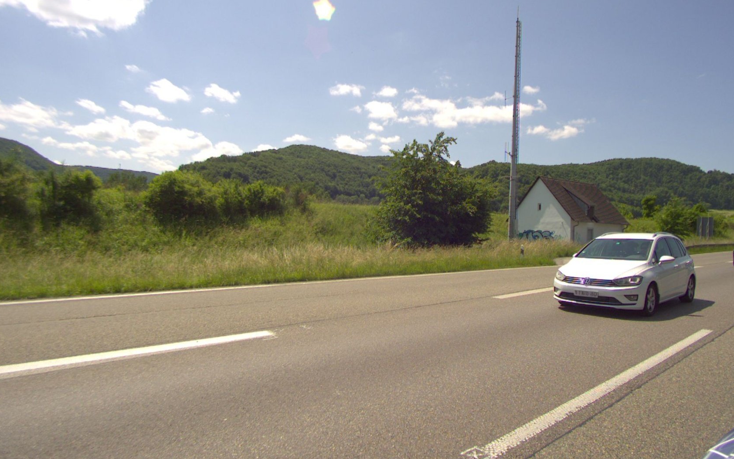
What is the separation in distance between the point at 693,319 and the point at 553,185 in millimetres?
36187

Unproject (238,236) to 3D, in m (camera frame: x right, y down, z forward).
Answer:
(-8.02, 0.40, 27.18)

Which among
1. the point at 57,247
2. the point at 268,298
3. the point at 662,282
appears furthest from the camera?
the point at 57,247

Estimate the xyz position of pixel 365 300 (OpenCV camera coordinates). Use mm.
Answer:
(-28, 1531, 9590)

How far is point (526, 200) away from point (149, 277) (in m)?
38.6

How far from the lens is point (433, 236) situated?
92.9 ft

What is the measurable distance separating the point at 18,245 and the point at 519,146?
114ft

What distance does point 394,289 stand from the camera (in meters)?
11.6

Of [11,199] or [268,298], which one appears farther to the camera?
[11,199]

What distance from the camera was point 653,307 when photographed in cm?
795

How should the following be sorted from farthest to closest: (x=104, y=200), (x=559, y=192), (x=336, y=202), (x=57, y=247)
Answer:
1. (x=559, y=192)
2. (x=336, y=202)
3. (x=104, y=200)
4. (x=57, y=247)

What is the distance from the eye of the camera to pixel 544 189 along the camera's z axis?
136 feet

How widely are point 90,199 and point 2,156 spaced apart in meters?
4.23

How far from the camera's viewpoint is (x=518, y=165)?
37.2 metres

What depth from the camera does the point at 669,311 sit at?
8.16 m

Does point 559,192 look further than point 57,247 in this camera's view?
Yes

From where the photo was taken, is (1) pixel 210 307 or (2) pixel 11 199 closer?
(1) pixel 210 307

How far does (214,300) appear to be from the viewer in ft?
31.9

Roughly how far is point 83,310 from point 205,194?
19.8 m

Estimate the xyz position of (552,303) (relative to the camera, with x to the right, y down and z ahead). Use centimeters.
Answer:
(401, 153, 926)

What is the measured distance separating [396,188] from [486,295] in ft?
67.0

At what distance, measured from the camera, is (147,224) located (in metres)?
25.3

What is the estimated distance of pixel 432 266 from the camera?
1761 centimetres
